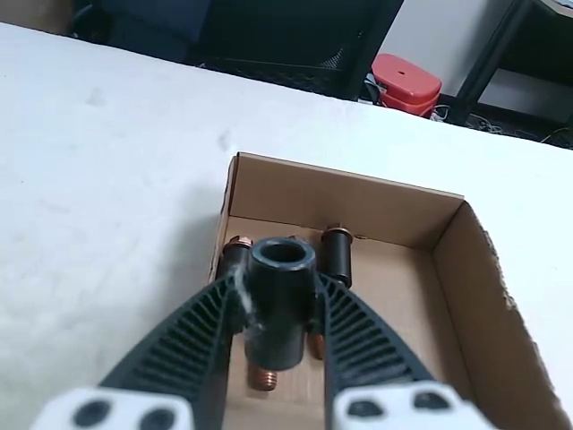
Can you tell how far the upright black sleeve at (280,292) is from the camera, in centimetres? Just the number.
12.5
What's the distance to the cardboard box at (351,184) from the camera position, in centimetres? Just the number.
26.4
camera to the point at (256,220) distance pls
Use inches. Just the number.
11.2
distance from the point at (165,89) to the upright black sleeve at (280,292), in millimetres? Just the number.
323
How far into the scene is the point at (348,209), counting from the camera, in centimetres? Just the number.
27.9
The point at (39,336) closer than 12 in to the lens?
yep
